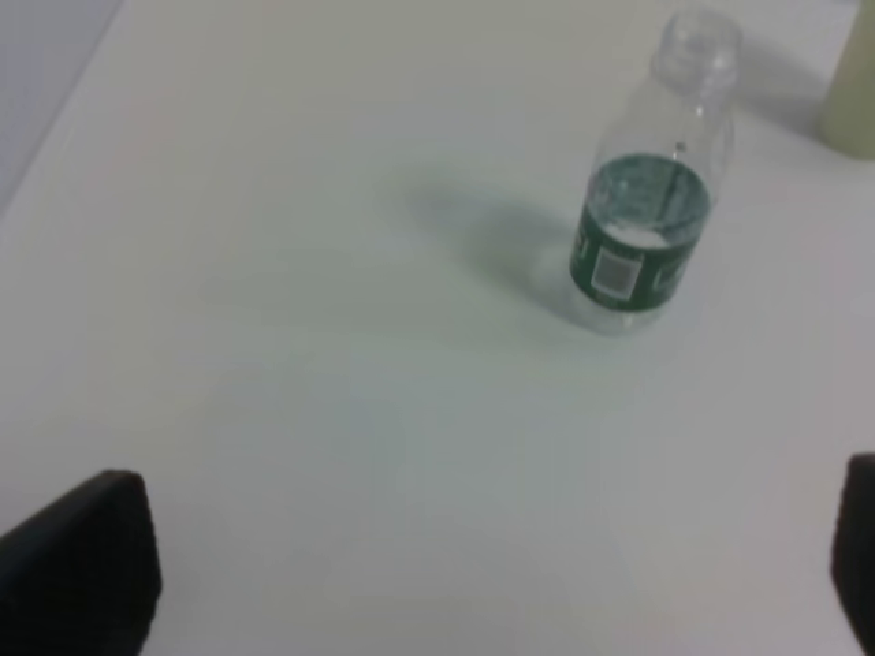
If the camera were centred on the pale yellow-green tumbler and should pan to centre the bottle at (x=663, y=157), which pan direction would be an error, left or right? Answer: right
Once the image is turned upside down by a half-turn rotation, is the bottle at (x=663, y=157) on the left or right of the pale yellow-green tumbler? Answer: right
